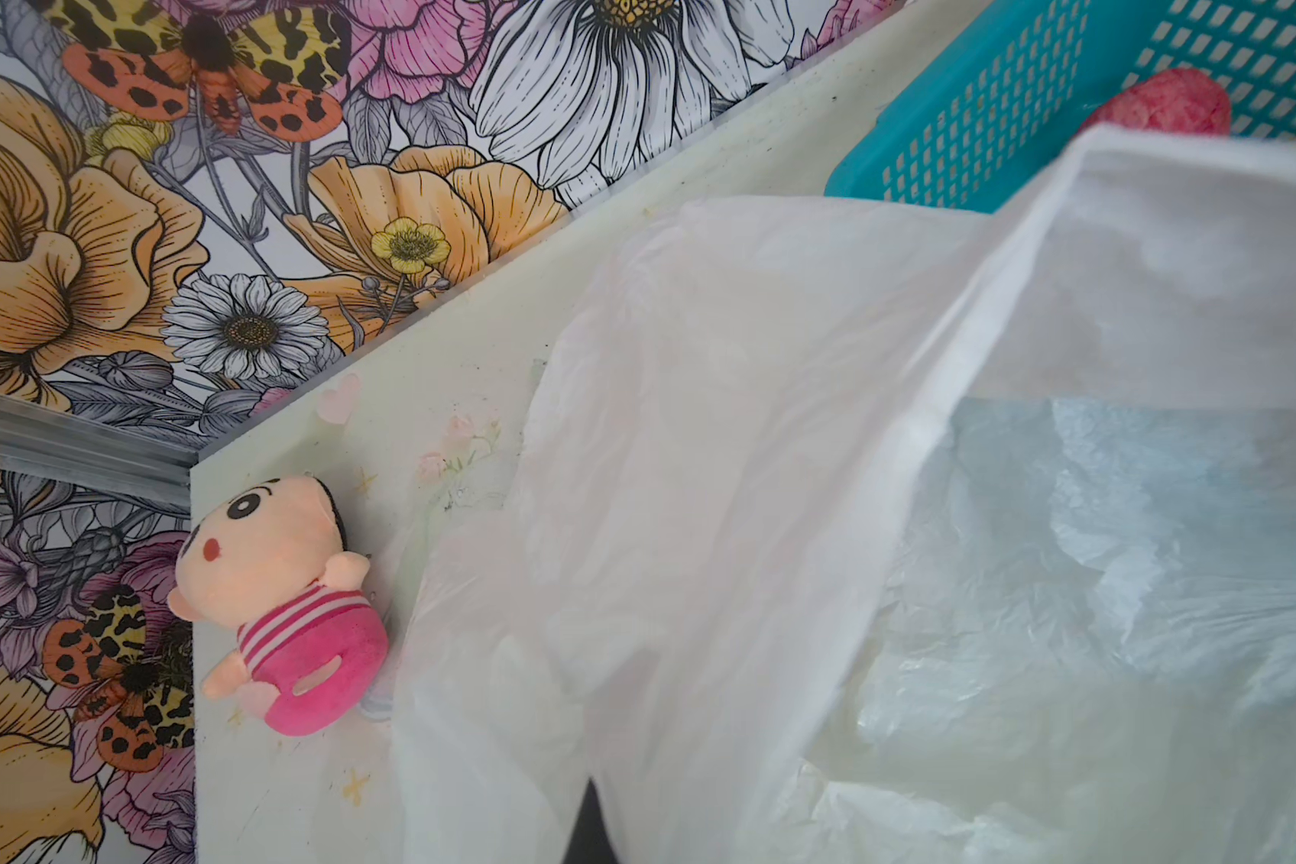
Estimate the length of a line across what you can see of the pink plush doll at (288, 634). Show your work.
Actual size ≈ 16.6 cm
Edge pixels: (235, 497), (325, 726)
Size in pixels = sqrt((325 - 235)^2 + (726 - 497)^2) = 246 px
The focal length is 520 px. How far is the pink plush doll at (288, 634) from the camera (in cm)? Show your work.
Depth = focal length * actual size / size in pixels = 520 * 16.6 / 246 = 35.1 cm
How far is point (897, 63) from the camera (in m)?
0.423
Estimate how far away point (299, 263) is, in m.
0.440
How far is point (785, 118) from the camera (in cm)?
44.1
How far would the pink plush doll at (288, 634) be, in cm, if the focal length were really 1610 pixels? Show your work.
Depth = focal length * actual size / size in pixels = 1610 * 16.6 / 246 = 108.6 cm
